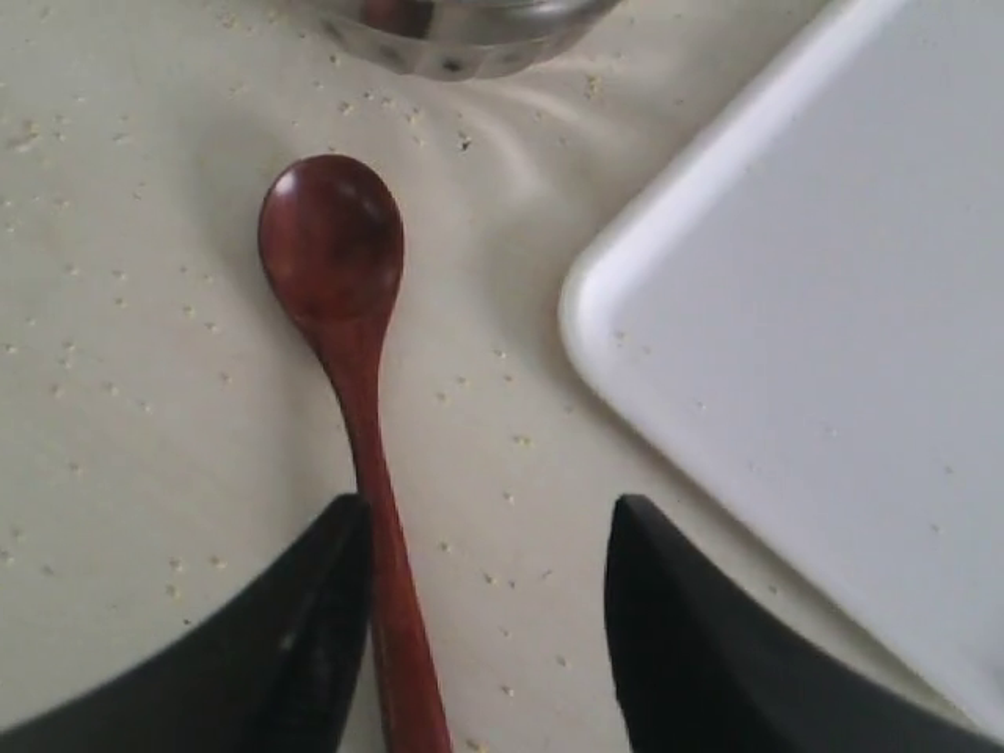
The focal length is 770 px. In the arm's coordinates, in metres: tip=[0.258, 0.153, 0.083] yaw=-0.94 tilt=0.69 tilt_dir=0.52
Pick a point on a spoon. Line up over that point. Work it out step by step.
Spoon: at (330, 223)
Where the gripper would land: (454, 574)
Offset right in the image: about -0.040 m
Offset up in the image: about 0.097 m
Image right, in the arm's axes = (cos(yaw), sin(yaw)) = (cos(-0.94), sin(-0.94)) = (0.590, -0.808)
Image up, in the arm's axes = (-sin(yaw), cos(yaw)) = (0.808, 0.590)
Move = offset right * image right + offset up * image up = -0.040 * (0.590, -0.808) + 0.097 * (0.808, 0.590) = (0.055, 0.090) m
Goal = tip + move = (0.258, 0.153) + (0.055, 0.090) = (0.313, 0.243) m
Length of the move = sqrt(0.055^2 + 0.090^2) = 0.105 m
Lined up before the move (within 0.02 m)? 0.105 >= 0.02, so no
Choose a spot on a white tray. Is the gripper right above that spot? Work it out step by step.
White tray: at (786, 312)
Where the gripper would land: (454, 574)
Offset right in the image: about 0.105 m
Offset up in the image: about 0.084 m
Image right, in the arm's axes = (cos(yaw), sin(yaw)) = (cos(-0.94), sin(-0.94)) = (0.590, -0.808)
Image up, in the arm's axes = (-sin(yaw), cos(yaw)) = (0.808, 0.590)
Move = offset right * image right + offset up * image up = 0.105 * (0.590, -0.808) + 0.084 * (0.808, 0.590) = (0.130, -0.035) m
Goal = tip + move = (0.258, 0.153) + (0.130, -0.035) = (0.388, 0.118) m
Length of the move = sqrt(0.130^2 + (-0.035)^2) = 0.135 m
Lined up (within 0.02 m)? 0.135 >= 0.02, so no
